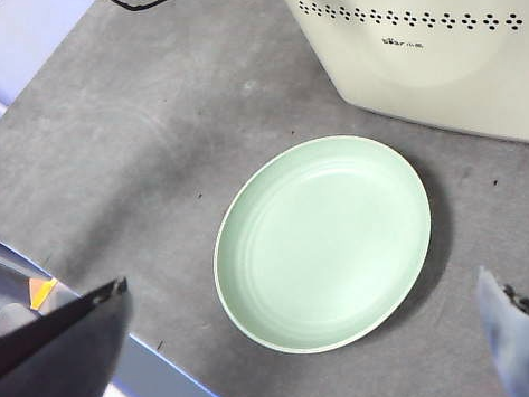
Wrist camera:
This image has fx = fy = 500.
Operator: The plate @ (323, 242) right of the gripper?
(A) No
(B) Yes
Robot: B
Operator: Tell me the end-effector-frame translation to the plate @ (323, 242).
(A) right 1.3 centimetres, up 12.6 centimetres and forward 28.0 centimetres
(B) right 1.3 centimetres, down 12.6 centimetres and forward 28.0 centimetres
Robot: B
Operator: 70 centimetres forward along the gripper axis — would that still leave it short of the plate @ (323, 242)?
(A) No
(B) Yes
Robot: A
